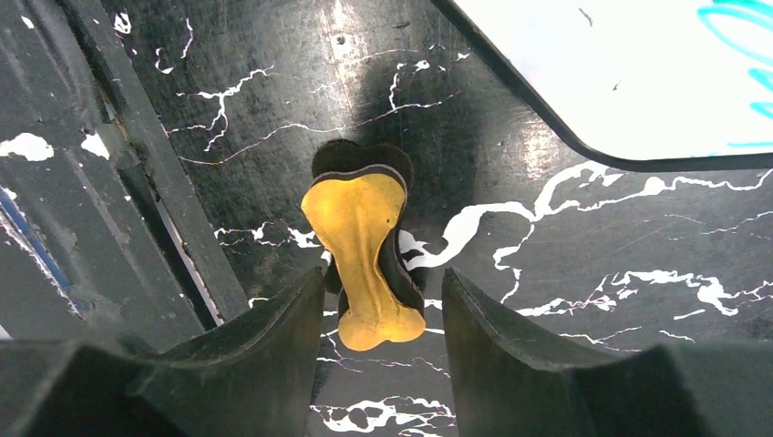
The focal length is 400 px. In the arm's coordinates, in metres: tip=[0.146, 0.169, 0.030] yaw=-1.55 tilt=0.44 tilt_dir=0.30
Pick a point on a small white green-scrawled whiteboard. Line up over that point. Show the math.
Small white green-scrawled whiteboard: at (648, 72)
Spot straight below the gripper: (366, 269)
Error right in the image ≈ 0.089 m
Error up in the image ≈ 0.070 m
Image right, in the arm's axes = (cos(yaw), sin(yaw)) = (cos(-1.55), sin(-1.55)) = (0.021, -1.000)
Image up, in the arm's axes = (-sin(yaw), cos(yaw)) = (1.000, 0.021)
Move = error right × image right + error up × image up = 0.089 × (0.021, -1.000) + 0.070 × (1.000, 0.021) = (0.072, -0.088) m
New position = tip + move = (0.146, 0.169) + (0.072, -0.088) = (0.218, 0.081) m
Length of the move = √(0.072² + (-0.088)²) = 0.114 m
Lined up already (within 0.02 m)? 0.114 ≥ 0.02, so no
